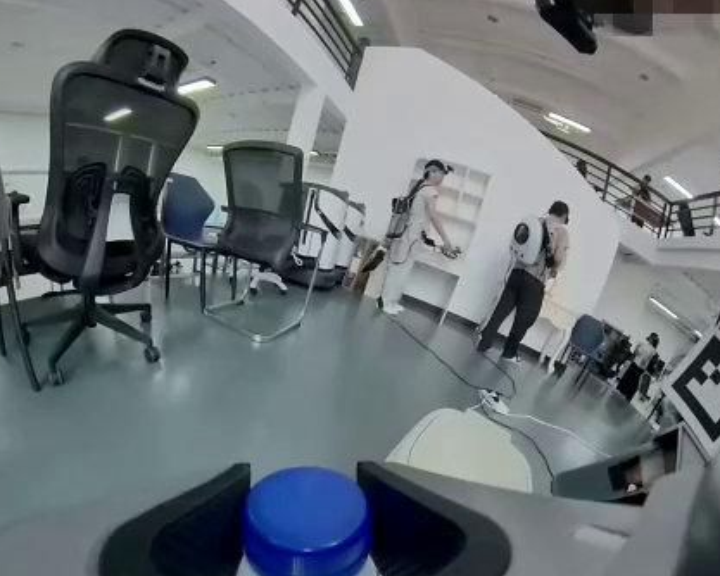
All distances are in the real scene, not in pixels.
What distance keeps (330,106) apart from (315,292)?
282.8 centimetres

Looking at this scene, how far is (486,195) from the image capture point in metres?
3.284

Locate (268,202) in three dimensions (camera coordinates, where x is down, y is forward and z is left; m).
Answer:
(-0.450, 1.274, 0.450)

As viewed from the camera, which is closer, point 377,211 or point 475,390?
point 475,390

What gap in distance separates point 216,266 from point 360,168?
2453 mm

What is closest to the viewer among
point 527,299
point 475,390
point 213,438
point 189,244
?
point 213,438

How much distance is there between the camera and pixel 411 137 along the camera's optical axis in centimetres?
350.5

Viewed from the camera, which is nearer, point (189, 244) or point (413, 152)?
point (189, 244)

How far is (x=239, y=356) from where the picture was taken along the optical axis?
3.644 ft

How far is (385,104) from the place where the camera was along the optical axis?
11.803 ft

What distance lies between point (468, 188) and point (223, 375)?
3535 mm

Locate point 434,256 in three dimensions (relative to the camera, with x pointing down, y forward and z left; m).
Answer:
(-0.411, 3.375, -0.937)

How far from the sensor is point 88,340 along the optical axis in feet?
2.483

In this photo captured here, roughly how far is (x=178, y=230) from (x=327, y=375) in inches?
51.00

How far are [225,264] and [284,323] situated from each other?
152.1 centimetres

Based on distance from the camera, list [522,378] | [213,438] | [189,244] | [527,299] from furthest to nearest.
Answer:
[527,299] > [522,378] > [189,244] > [213,438]

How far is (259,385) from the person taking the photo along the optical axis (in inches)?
37.60

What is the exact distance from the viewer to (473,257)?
342.5 cm

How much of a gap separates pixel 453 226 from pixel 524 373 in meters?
1.967

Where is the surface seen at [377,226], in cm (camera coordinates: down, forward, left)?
(-85.1, 370.2, -24.8)

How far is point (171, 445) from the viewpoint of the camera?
20.57 inches

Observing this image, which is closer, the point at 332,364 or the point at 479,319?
the point at 332,364

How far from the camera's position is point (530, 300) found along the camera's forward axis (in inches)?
100.51
